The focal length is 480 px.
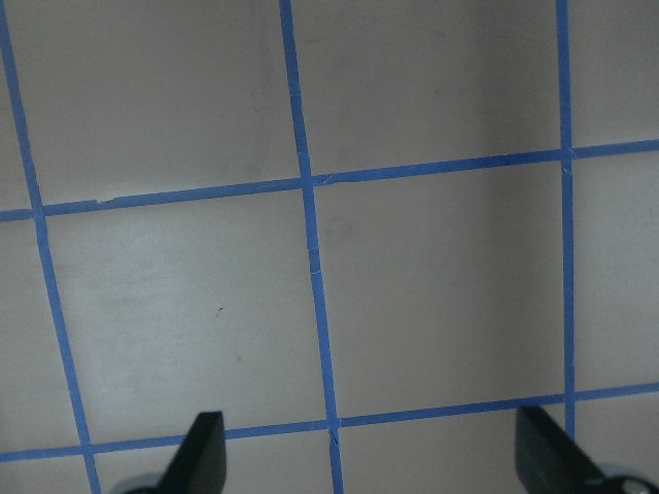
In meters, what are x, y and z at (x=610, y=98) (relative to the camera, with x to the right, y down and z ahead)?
(0.253, -0.137, 0.432)

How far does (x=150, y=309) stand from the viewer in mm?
451

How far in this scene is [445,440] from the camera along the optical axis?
0.480 meters

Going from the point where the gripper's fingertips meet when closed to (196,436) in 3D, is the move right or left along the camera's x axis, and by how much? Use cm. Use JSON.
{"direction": "left", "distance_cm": 4.8}

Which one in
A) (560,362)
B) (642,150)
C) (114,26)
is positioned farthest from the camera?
(560,362)

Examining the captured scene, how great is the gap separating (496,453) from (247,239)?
33.0 centimetres

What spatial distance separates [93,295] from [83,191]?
97 millimetres

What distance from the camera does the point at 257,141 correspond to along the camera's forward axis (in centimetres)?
43.0

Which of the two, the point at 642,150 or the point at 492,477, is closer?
the point at 642,150

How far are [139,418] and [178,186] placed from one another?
0.230 meters

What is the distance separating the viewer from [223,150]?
16.93 inches

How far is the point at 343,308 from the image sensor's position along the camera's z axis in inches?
17.95

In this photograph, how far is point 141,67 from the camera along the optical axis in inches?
16.42

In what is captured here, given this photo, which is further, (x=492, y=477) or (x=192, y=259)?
(x=492, y=477)

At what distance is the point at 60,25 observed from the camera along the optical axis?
410 millimetres

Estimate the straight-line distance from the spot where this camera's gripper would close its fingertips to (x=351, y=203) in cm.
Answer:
29.8

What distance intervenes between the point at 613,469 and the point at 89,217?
575 millimetres

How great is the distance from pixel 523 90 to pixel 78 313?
45.8 centimetres

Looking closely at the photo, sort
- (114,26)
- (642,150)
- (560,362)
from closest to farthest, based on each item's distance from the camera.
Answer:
(114,26), (642,150), (560,362)

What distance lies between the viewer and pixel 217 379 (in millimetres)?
463

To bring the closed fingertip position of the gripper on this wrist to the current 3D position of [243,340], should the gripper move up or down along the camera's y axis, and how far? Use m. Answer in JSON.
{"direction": "down", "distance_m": 0.030}

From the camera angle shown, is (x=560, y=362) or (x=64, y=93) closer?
(x=64, y=93)

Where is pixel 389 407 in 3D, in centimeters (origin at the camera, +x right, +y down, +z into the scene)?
(5.8, 15.7, 47.3)

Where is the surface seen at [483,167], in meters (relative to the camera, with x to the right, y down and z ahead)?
(0.140, -0.075, 0.439)

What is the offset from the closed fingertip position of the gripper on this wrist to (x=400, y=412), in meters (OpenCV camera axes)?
(0.056, 0.105, 0.314)

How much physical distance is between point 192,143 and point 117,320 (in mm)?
181

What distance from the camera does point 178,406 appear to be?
0.466m
